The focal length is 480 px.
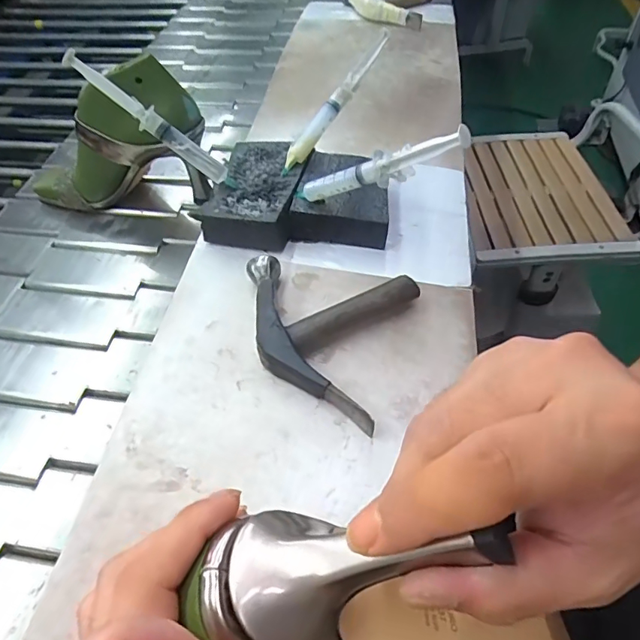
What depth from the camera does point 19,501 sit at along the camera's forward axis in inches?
14.14

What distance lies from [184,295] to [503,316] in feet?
2.454

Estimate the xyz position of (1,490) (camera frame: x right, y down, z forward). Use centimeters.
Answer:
(-24.2, 12.9, 36.5)

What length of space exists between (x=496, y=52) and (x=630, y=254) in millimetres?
1914

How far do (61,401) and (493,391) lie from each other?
1.245 ft

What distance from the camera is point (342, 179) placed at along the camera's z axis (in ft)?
1.292

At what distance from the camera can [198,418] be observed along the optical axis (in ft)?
1.099

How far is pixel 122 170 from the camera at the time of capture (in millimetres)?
540

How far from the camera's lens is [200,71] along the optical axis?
31.74 inches

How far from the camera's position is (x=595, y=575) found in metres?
0.149

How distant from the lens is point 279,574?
0.159 metres

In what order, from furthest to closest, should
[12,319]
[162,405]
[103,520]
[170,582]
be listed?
[12,319], [162,405], [103,520], [170,582]

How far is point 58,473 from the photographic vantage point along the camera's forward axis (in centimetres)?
37.1

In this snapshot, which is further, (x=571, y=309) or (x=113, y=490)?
(x=571, y=309)

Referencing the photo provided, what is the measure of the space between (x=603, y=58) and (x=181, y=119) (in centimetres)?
228.0

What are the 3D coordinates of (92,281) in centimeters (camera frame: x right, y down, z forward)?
(-23.8, -4.0, 50.3)

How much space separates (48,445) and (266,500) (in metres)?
0.207

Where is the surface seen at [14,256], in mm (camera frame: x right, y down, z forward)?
(-339, -70, 534)

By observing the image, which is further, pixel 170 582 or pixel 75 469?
pixel 75 469

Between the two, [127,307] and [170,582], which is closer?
[170,582]

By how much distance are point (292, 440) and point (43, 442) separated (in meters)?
0.217

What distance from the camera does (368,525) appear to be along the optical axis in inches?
5.70

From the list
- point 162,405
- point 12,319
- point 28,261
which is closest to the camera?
point 162,405
